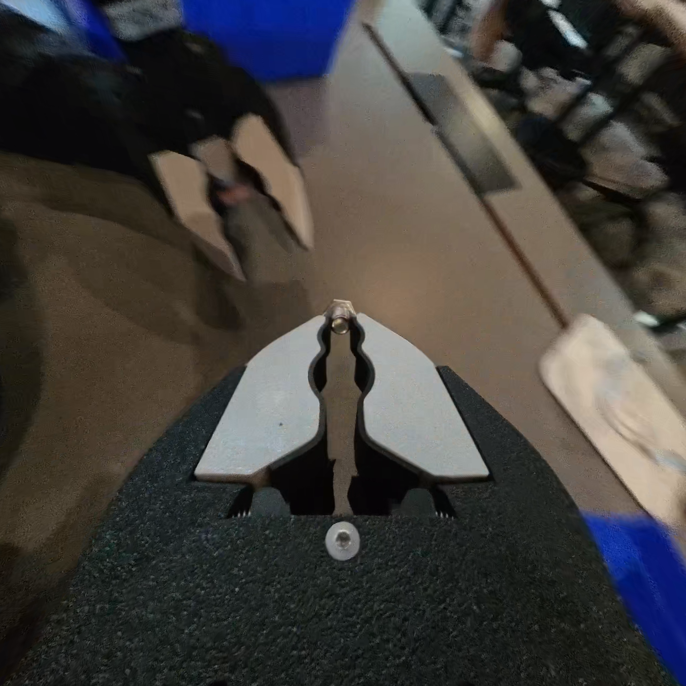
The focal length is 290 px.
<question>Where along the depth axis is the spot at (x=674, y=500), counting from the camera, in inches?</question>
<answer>13.5 inches.</answer>
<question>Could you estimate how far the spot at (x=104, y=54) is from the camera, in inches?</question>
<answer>10.4 inches.</answer>
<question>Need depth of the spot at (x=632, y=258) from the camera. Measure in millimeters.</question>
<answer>1927 millimeters.</answer>
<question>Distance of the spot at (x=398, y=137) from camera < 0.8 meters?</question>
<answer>Yes.</answer>
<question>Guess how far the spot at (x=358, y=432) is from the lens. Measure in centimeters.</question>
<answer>7.2 centimeters.</answer>
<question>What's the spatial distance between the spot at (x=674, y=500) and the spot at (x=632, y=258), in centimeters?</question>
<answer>233.7 centimeters.</answer>
